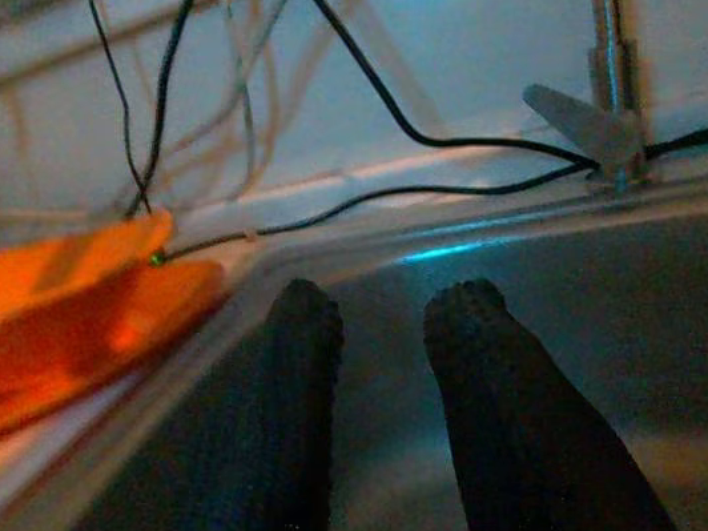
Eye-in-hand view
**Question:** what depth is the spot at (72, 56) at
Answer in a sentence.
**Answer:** The spot at (72, 56) sits 464 millimetres from the camera.

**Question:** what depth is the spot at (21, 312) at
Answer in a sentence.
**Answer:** The spot at (21, 312) sits 242 millimetres from the camera.

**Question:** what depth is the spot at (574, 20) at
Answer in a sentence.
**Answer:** The spot at (574, 20) sits 346 millimetres from the camera.

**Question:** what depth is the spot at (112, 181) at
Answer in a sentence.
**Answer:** The spot at (112, 181) sits 503 millimetres from the camera.

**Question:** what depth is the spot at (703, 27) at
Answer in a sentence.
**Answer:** The spot at (703, 27) sits 336 millimetres from the camera.

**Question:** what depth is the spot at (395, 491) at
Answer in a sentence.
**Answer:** The spot at (395, 491) sits 371 millimetres from the camera.

